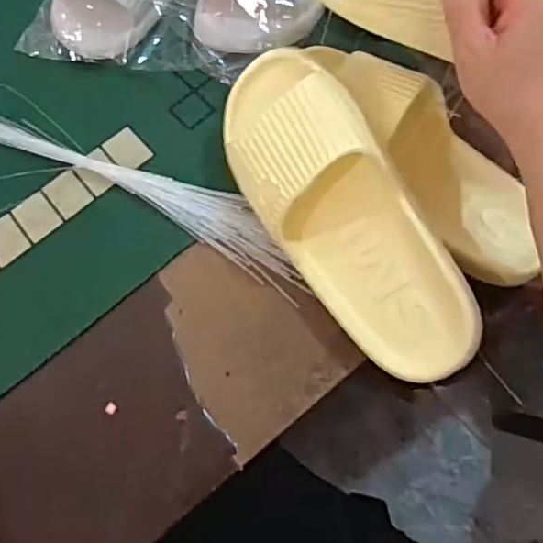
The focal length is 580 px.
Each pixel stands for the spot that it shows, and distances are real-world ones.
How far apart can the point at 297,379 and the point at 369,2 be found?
260 millimetres

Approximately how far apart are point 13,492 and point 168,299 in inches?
6.36

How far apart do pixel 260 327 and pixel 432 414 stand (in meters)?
0.589

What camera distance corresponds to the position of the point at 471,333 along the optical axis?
1.276ft

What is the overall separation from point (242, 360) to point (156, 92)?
0.245 metres

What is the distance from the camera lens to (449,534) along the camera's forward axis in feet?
2.932

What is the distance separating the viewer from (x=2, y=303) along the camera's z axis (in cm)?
44.5

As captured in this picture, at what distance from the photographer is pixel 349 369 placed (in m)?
0.428

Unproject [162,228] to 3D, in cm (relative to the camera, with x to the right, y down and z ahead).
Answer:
(-8.8, -3.6, 45.4)

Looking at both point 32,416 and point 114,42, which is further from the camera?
point 114,42

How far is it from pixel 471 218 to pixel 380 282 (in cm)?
9.6

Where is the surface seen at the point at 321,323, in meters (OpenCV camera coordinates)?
(0.032, 0.033, 0.433)

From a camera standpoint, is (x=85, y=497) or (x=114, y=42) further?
(x=114, y=42)

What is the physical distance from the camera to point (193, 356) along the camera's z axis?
1.407 ft

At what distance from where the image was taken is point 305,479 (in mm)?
539

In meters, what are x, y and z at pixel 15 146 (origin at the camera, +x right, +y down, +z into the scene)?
(-0.225, -0.110, 0.475)

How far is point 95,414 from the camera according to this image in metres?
0.416

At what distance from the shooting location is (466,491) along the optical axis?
910 millimetres

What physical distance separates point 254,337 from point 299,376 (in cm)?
4.0

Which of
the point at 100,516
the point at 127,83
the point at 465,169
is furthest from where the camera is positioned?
the point at 127,83

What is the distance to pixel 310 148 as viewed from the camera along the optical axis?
36.9cm

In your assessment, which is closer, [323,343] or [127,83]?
[323,343]

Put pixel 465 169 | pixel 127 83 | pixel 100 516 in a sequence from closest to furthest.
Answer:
pixel 100 516
pixel 465 169
pixel 127 83
